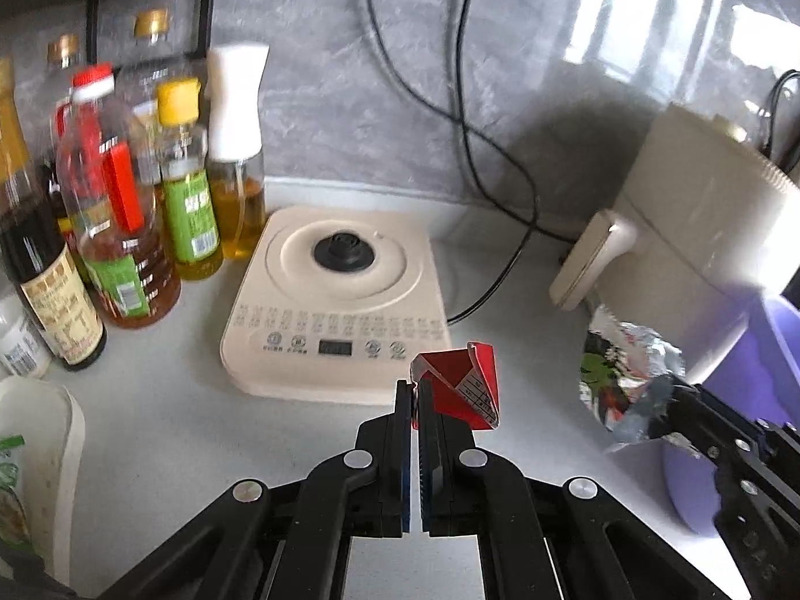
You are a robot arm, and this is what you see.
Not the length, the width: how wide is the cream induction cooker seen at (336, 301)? 6.7 inches
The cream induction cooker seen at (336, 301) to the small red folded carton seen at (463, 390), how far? 7.0 inches
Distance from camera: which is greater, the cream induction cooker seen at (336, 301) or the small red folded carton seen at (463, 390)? the cream induction cooker
